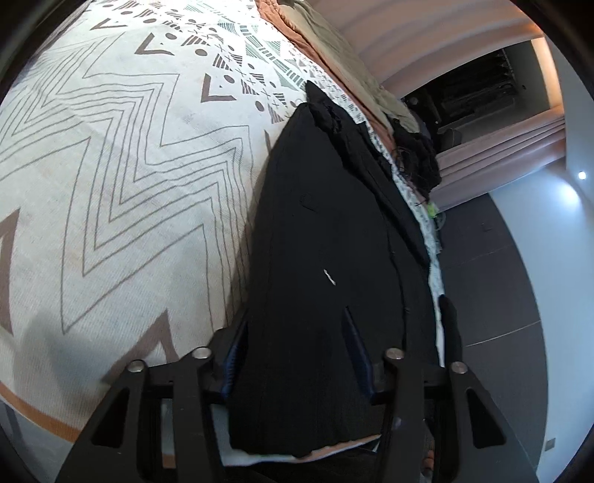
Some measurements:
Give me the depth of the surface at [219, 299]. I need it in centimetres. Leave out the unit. 11.0
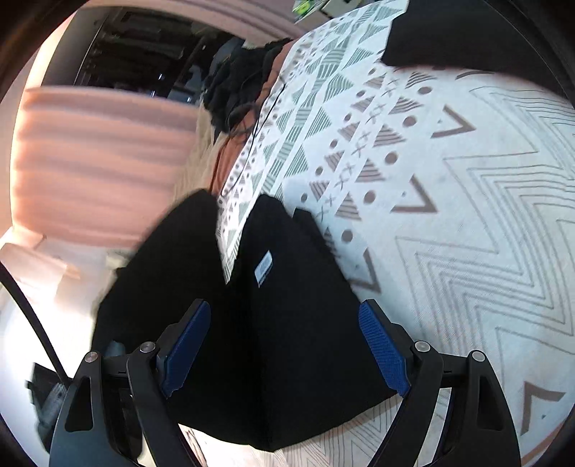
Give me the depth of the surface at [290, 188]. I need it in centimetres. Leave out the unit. 37.8
